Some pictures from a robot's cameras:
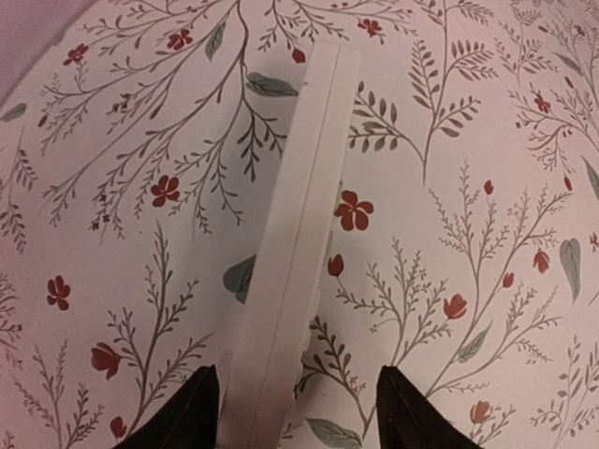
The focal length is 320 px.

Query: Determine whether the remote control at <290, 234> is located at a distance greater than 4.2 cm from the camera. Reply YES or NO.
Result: YES
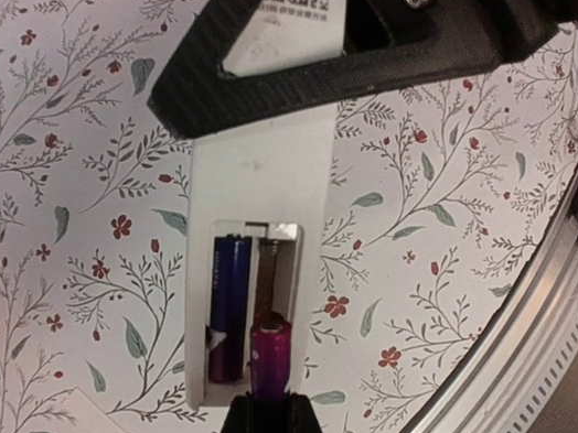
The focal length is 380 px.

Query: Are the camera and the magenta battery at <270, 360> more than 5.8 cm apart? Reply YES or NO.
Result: YES
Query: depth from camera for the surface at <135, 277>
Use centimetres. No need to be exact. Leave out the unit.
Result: 25
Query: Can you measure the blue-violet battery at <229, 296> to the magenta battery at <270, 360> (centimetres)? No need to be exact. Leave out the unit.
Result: 2
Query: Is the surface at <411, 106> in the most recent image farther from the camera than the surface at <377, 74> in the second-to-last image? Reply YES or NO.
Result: YES
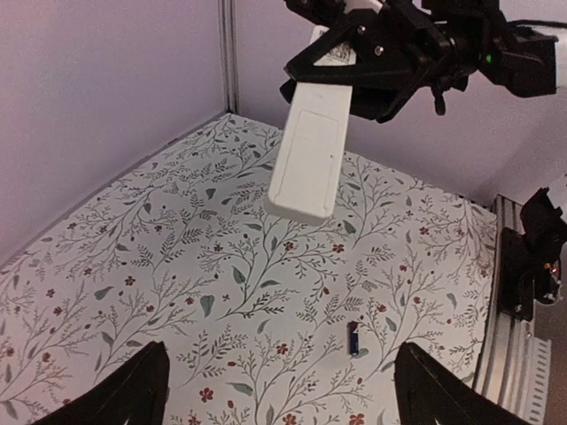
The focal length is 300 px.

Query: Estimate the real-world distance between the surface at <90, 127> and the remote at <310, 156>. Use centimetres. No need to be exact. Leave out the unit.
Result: 53
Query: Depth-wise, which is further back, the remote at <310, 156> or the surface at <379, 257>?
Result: surface at <379, 257>
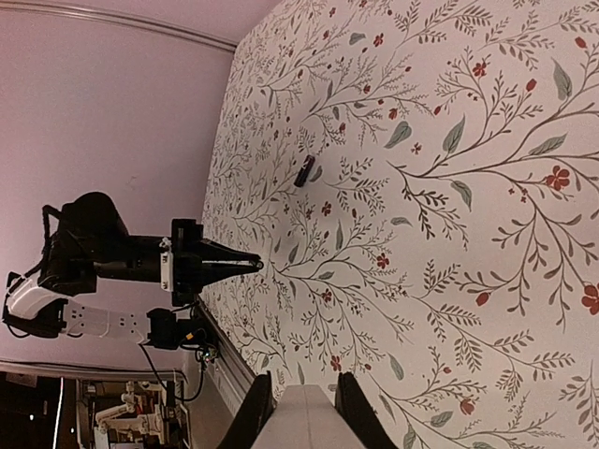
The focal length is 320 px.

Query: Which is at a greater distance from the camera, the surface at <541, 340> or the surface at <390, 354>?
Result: surface at <390, 354>
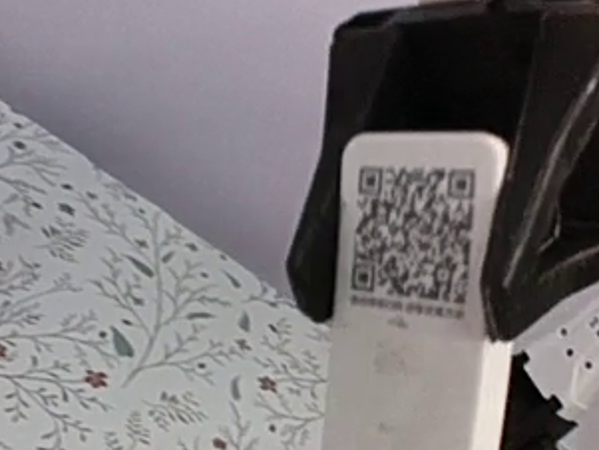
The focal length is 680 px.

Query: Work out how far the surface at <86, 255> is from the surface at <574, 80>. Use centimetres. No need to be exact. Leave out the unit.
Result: 51
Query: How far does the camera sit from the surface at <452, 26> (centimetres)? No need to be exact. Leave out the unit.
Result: 16
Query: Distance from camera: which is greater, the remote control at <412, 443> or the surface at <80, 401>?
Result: surface at <80, 401>
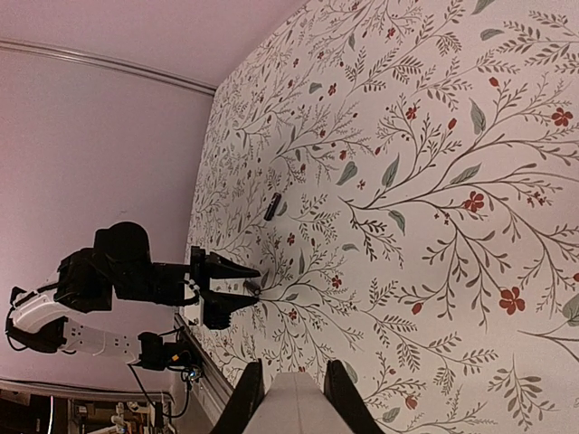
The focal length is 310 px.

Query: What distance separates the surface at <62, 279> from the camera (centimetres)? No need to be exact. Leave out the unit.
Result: 35
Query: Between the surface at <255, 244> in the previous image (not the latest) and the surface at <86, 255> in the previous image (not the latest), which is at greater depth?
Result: surface at <255, 244> in the previous image (not the latest)
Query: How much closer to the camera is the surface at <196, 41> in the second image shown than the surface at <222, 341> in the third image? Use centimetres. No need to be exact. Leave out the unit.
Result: 26
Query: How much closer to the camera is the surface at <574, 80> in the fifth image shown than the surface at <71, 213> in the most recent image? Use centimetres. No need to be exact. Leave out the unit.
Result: 59
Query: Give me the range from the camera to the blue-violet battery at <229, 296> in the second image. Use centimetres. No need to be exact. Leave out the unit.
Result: 10
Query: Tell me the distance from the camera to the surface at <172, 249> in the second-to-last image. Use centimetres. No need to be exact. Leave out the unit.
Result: 66
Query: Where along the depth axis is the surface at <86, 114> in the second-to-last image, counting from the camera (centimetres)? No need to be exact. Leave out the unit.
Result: 75
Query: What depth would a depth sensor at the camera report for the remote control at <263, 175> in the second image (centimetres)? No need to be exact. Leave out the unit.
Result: 9
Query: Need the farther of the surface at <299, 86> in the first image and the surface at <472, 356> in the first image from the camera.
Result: surface at <299, 86> in the first image
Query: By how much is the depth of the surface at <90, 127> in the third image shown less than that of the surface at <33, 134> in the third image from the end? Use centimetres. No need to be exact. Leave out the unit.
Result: 12
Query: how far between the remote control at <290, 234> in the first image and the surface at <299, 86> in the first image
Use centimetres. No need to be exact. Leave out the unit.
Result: 8
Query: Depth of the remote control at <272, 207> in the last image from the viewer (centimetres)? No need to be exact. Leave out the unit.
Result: 44
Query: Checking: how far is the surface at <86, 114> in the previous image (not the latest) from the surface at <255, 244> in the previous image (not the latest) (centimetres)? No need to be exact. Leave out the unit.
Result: 25
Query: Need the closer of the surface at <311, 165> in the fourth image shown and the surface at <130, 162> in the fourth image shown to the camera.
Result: surface at <311, 165> in the fourth image shown
